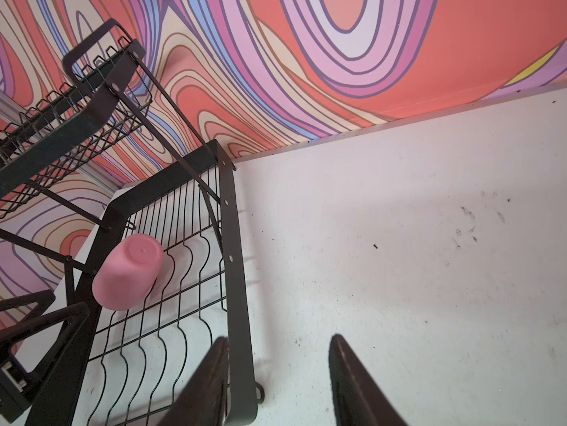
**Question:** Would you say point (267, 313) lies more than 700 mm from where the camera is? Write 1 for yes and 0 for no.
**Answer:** 0

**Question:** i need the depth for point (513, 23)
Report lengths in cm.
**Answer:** The depth is 29 cm.

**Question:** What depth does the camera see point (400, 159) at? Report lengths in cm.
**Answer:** 34 cm.

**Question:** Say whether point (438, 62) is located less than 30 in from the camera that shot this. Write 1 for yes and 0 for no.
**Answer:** 1

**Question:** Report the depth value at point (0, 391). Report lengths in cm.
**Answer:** Roughly 18 cm.

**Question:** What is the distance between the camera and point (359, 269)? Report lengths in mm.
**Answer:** Looks like 285 mm.

